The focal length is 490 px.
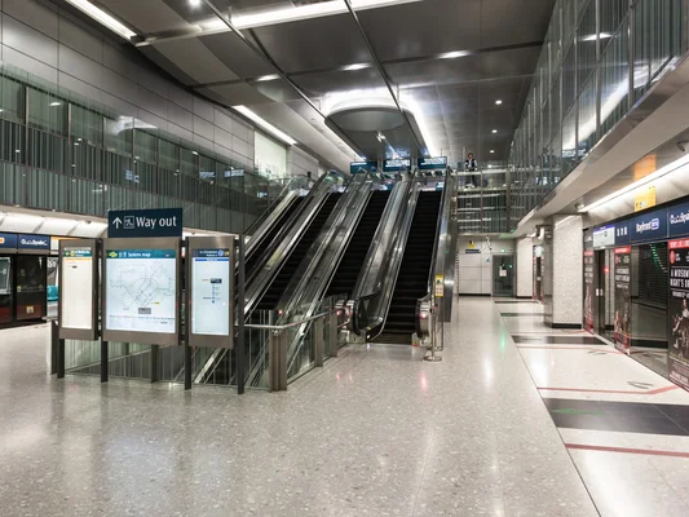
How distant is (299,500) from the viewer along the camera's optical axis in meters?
3.12

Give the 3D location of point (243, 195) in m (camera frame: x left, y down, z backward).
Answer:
(3.89, -2.41, -18.65)

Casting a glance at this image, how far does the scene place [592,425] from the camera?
485 cm

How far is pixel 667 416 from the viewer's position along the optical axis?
526cm

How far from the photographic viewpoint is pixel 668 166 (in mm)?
6669

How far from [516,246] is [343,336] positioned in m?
17.9

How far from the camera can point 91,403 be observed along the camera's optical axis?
5.24 metres

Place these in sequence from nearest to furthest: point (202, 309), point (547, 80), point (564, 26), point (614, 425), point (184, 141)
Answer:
1. point (614, 425)
2. point (202, 309)
3. point (564, 26)
4. point (547, 80)
5. point (184, 141)

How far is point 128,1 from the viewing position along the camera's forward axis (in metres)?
11.1

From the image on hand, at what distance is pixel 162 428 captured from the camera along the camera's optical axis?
4477 millimetres

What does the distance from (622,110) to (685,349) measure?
10.7ft

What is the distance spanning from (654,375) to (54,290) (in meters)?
14.0

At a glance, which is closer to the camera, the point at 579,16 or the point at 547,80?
the point at 579,16

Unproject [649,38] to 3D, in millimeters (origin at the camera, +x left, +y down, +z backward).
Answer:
(-2851, -2063, -4657)

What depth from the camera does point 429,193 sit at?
1679cm

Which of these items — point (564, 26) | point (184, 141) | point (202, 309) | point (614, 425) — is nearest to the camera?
point (614, 425)

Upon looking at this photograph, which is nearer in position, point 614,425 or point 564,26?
point 614,425

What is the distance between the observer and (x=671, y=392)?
20.8 ft

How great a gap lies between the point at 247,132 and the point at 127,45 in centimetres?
739

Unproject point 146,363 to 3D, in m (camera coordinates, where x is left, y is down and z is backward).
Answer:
(2.68, 1.43, -6.53)

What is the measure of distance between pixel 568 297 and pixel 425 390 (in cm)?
806

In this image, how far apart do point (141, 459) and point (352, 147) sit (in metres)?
24.6

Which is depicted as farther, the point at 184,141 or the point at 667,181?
the point at 184,141
